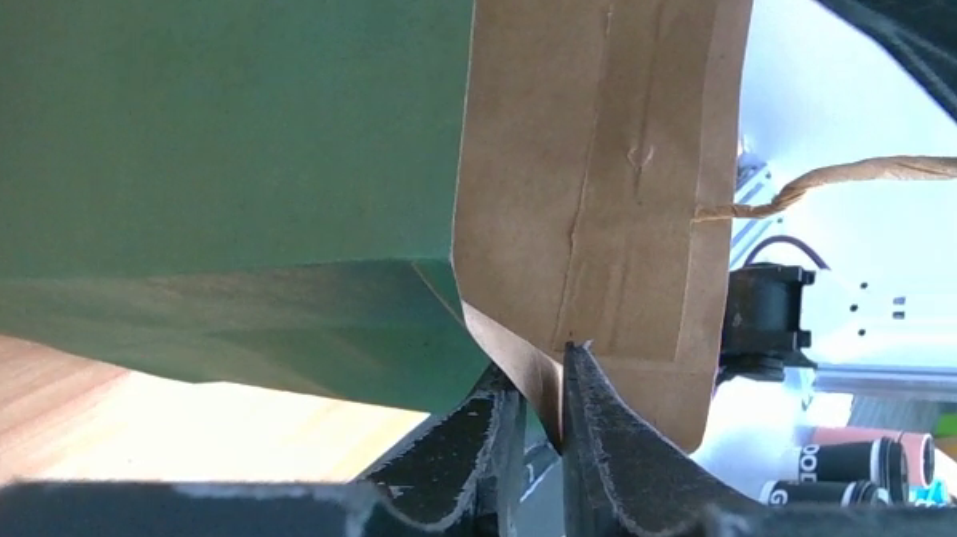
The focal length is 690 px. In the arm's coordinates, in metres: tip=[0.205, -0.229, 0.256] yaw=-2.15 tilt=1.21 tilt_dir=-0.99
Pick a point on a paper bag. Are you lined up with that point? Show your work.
Paper bag: pixel (314, 155)
Spot straight below the gripper: (148, 359)
Error right in the picture: about -0.041 m (measured parallel to the ground, though from here the point appears right of the landing spot)
Error up in the picture: about 0.040 m
Picture right, in the arm's axes = (cos(yaw), sin(yaw)) = (cos(-2.15), sin(-2.15)) = (-0.547, -0.837)
Picture up, in the arm's axes = (-sin(yaw), cos(yaw)) = (0.837, -0.547)
Move = error right * picture right + error up * picture up = -0.041 * (-0.547, -0.837) + 0.040 * (0.837, -0.547) = (0.056, 0.012) m
New position = tip + move = (0.205, -0.229) + (0.056, 0.012) = (0.261, -0.217) m
Length of the move = sqrt(0.056^2 + 0.012^2) = 0.057 m
Lined up (within 0.02 m)? 0.057 >= 0.02, so no
